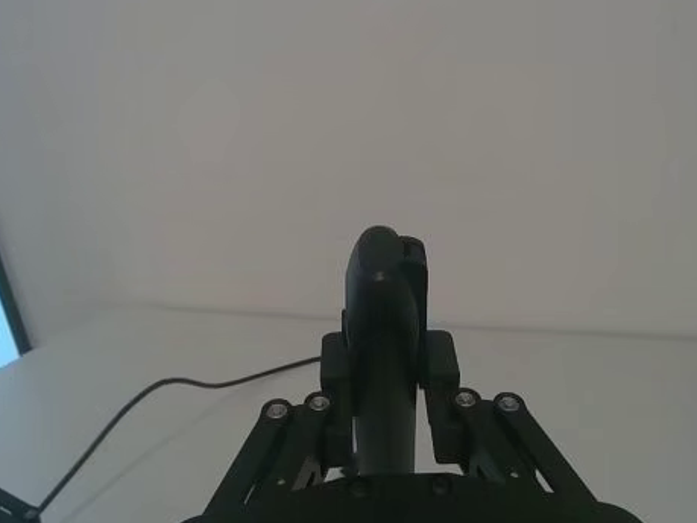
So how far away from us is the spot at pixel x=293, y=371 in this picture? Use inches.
26.0 inches
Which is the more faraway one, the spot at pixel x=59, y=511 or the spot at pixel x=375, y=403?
the spot at pixel x=59, y=511
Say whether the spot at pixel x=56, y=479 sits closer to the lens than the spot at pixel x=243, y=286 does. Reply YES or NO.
YES
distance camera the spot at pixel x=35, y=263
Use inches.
41.4 inches
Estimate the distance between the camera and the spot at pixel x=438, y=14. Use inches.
23.3 inches
